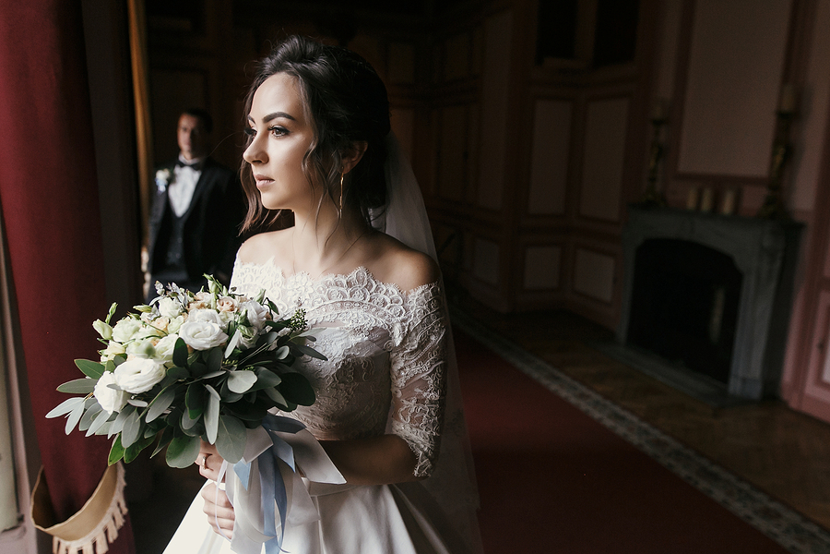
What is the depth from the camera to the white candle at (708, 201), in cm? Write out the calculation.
Edge pixels: (709, 186), (706, 212)
Actual size parallel to the image plane ≈ 21.0 cm
Size in the image = √((709 − 706)² + (212 − 186)²) = 26 px
Focal length ≈ 570 px
Distance = focal length × actual size / size in the image = 570 × 21.0 / 26 = 460.4 cm
